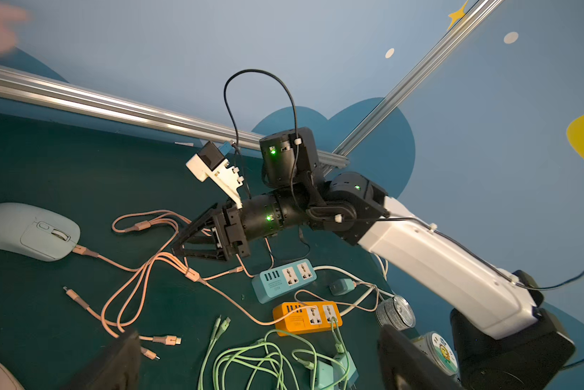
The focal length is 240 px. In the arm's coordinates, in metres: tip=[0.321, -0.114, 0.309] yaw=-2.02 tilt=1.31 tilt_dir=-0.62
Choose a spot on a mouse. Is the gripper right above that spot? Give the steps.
Mouse: pixel (23, 229)
Going straight down, the gripper lands: below the picture
Gap right in the picture ≈ -0.175 m
Gap up in the picture ≈ 0.146 m
Picture right, in the arm's axes = (cos(yaw), sin(yaw)) = (cos(-2.02), sin(-2.02)) = (-0.434, -0.901)
Picture up, in the arm's axes = (-sin(yaw), cos(yaw)) = (0.901, -0.434)
Move = gap right * picture right + gap up * picture up = -0.175 * (-0.434, -0.901) + 0.146 * (0.901, -0.434) = (0.207, 0.094) m
Target = tip + move = (0.321, -0.114) + (0.207, 0.094) = (0.528, -0.020) m
Distance to move = sqrt(0.207^2 + 0.094^2) = 0.227 m
Lined up (within 0.02 m)? 0.227 >= 0.02, so no
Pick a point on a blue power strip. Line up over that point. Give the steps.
Blue power strip: pixel (274, 282)
Going straight down, the gripper lands: below the picture
Gap right in the picture ≈ 0.200 m
Gap up in the picture ≈ 0.180 m
Picture right, in the arm's axes = (cos(yaw), sin(yaw)) = (cos(-2.02), sin(-2.02)) = (-0.434, -0.901)
Picture up, in the arm's axes = (-sin(yaw), cos(yaw)) = (0.901, -0.434)
Move = gap right * picture right + gap up * picture up = 0.200 * (-0.434, -0.901) + 0.180 * (0.901, -0.434) = (0.075, -0.258) m
Target = tip + move = (0.321, -0.114) + (0.075, -0.258) = (0.396, -0.372) m
Distance to move = sqrt(0.075^2 + (-0.258)^2) = 0.269 m
Lined up before moving (within 0.02 m)? 0.269 >= 0.02, so no
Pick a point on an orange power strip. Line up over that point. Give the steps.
Orange power strip: pixel (307, 321)
Going straight down, the gripper lands: below the picture
Gap right in the picture ≈ 0.274 m
Gap up in the picture ≈ 0.129 m
Picture right, in the arm's axes = (cos(yaw), sin(yaw)) = (cos(-2.02), sin(-2.02)) = (-0.434, -0.901)
Picture up, in the arm's axes = (-sin(yaw), cos(yaw)) = (0.901, -0.434)
Move = gap right * picture right + gap up * picture up = 0.274 * (-0.434, -0.901) + 0.129 * (0.901, -0.434) = (-0.003, -0.303) m
Target = tip + move = (0.321, -0.114) + (-0.003, -0.303) = (0.318, -0.417) m
Distance to move = sqrt((-0.003)^2 + (-0.303)^2) = 0.303 m
Lined up before moving (within 0.02 m)? 0.303 >= 0.02, so no
